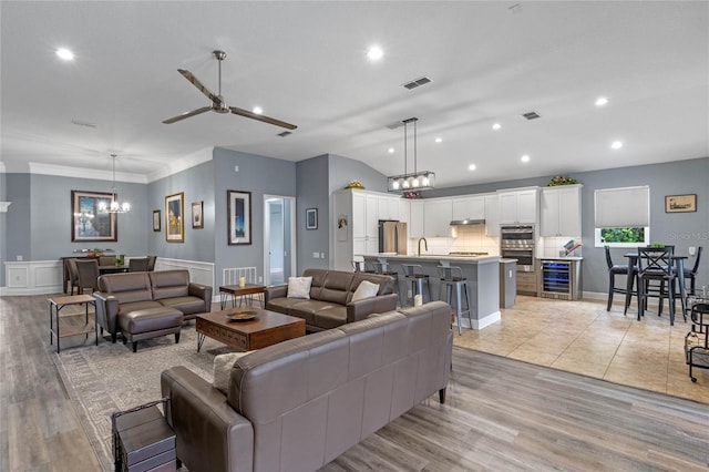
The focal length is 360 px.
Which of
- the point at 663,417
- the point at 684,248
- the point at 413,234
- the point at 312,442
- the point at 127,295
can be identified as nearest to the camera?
the point at 312,442

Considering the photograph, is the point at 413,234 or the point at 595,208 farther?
the point at 413,234

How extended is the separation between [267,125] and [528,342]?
16.8 ft

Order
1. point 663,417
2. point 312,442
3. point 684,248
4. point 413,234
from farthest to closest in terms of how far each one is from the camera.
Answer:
point 413,234, point 684,248, point 663,417, point 312,442

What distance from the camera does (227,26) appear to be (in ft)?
10.4

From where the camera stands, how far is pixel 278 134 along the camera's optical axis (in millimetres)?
6559

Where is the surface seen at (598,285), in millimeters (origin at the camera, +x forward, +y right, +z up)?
(7613, 5208, -1051)

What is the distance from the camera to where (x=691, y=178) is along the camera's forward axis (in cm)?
662

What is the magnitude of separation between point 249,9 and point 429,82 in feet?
7.61

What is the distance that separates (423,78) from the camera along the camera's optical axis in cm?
429

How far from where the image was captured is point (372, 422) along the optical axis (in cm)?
221

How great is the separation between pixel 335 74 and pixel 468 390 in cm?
363

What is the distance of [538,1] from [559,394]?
10.8 ft

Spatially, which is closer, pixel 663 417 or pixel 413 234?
pixel 663 417

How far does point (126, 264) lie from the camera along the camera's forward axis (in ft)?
31.4

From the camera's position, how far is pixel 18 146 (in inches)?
275

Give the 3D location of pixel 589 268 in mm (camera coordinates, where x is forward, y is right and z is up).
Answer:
(7711, 5084, -706)

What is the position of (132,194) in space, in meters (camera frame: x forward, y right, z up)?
(10.20, -6.35, 1.19)

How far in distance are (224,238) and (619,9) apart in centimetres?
697

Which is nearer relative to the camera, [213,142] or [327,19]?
[327,19]

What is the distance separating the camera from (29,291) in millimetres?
8695

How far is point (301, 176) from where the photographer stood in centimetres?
856

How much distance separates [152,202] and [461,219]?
8.58m
